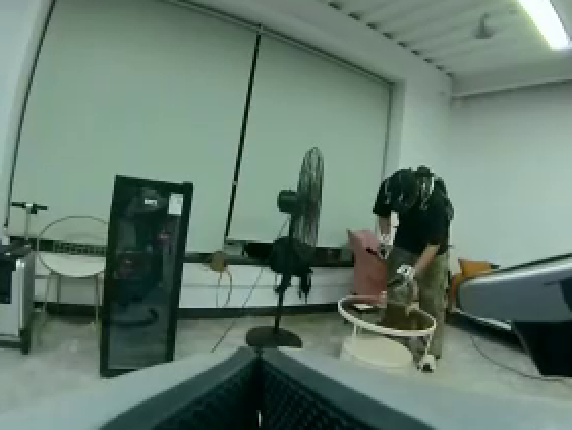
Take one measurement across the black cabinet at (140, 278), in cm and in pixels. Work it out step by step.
Actual size ≈ 38.8 cm
Edges: (105, 274), (181, 283)
Size in the image = sqrt((181 - 105)^2 + (283 - 274)^2) = 77 px
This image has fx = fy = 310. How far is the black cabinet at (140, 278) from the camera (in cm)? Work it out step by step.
Distance from the camera = focal length * actual size / size in the image = 310 * 38.8 / 77 = 156.2 cm
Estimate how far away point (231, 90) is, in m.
2.641
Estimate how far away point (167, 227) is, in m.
1.495
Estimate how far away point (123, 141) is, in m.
2.299
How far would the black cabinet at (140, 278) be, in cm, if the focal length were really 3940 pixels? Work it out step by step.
Distance from the camera = focal length * actual size / size in the image = 3940 * 38.8 / 77 = 1985.4 cm
